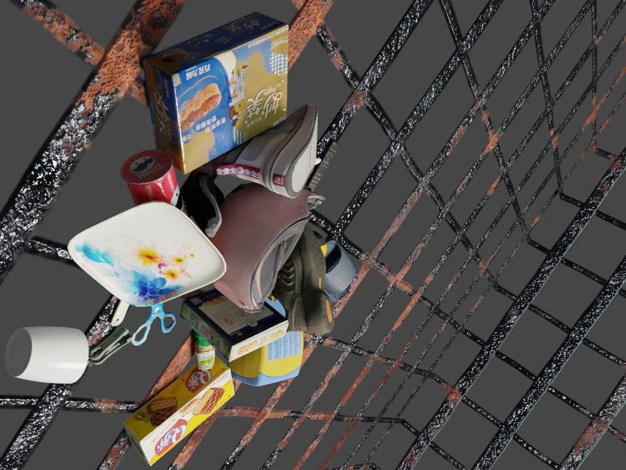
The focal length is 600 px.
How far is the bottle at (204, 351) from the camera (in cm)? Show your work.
Edge pixels: (199, 334), (200, 370)
Physical size parallel to the image plane ≈ 7.0 cm
Size in the image = sqrt((200 - 199)^2 + (370 - 334)^2) = 36 px
Distance from the camera = focal length * physical size / size in the image = 600 * 7.0 / 36 = 116.7 cm
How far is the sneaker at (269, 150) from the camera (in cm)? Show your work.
Edge pixels: (217, 175), (318, 112)
Physical size parallel to the image plane ≈ 19.0 cm
Size in the image = sqrt((318 - 217)^2 + (175 - 112)^2) = 119 px
Distance from the camera = focal length * physical size / size in the image = 600 * 19.0 / 119 = 95.8 cm
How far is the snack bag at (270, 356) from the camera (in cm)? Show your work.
Edge pixels: (280, 302), (234, 379)
Physical size parallel to the image plane ≈ 19.3 cm
Size in the image = sqrt((280 - 234)^2 + (379 - 302)^2) = 90 px
Distance from the camera = focal length * physical size / size in the image = 600 * 19.3 / 90 = 128.7 cm
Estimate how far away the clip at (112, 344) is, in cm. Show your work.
Edge pixels: (89, 361), (129, 331)
Physical size parallel to the image plane ≈ 8.4 cm
Size in the image = sqrt((129 - 89)^2 + (361 - 331)^2) = 50 px
Distance from the camera = focal length * physical size / size in the image = 600 * 8.4 / 50 = 100.8 cm
